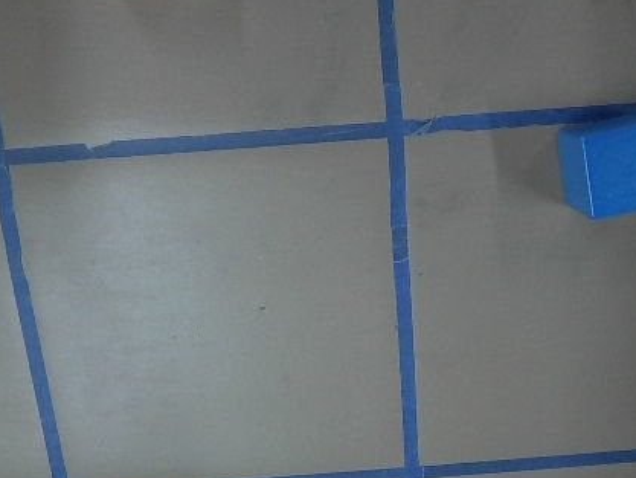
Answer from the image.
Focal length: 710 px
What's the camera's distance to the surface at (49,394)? 48.4 cm
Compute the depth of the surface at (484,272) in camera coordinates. 45.6 cm
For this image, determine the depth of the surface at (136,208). 45.6 cm
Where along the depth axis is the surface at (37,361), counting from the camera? 47.9 cm
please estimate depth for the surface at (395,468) 48.7 cm
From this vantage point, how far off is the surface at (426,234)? 45.2 cm
